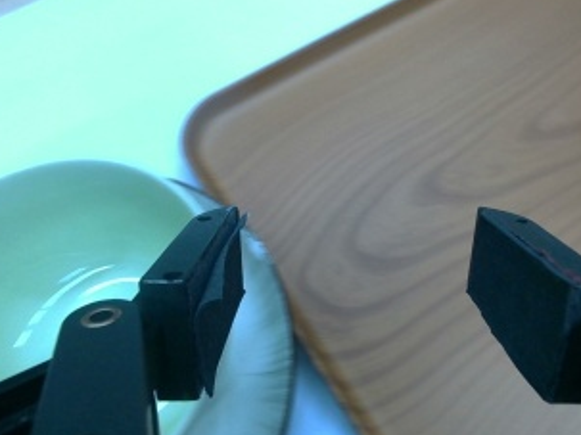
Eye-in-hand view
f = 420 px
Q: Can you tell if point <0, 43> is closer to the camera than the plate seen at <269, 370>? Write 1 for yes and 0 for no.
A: 0
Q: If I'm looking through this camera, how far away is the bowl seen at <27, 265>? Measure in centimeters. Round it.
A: 18 centimeters
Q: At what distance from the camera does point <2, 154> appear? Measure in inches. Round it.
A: 10 inches
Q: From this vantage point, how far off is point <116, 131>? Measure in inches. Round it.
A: 10 inches
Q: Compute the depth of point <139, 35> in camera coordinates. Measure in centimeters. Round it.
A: 28 centimeters
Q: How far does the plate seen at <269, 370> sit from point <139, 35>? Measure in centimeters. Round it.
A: 24 centimeters
